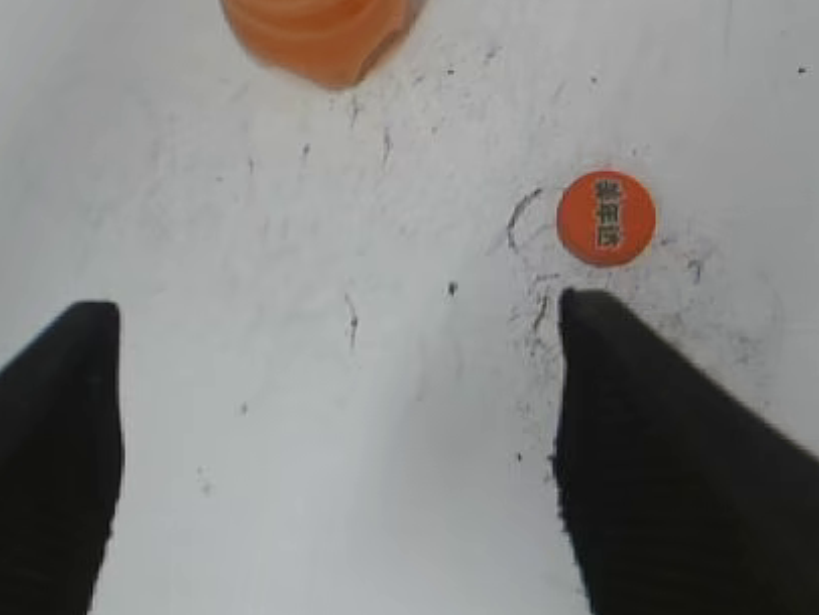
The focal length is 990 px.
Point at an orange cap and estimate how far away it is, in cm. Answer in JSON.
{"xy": [608, 218], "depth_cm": 30.5}
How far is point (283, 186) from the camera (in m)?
0.339
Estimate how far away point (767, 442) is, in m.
0.085
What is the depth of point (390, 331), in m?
0.320
